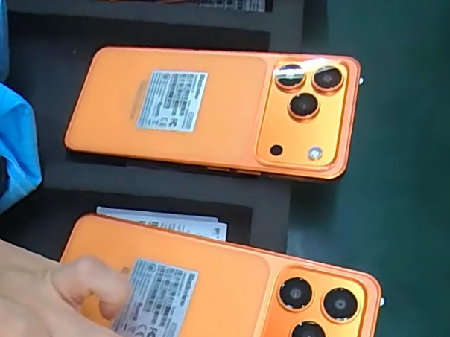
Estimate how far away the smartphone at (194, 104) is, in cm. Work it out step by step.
Edge pixels: (79, 93), (353, 121)
Actual size across the line of sight ≈ 15.6 cm
Apparent size = √((353 - 79)² + (121 - 93)²) = 275 px
Focal length ≈ 460 px
Depth = focal length × actual size / apparent size = 460 × 15.6 / 275 = 26.1 cm
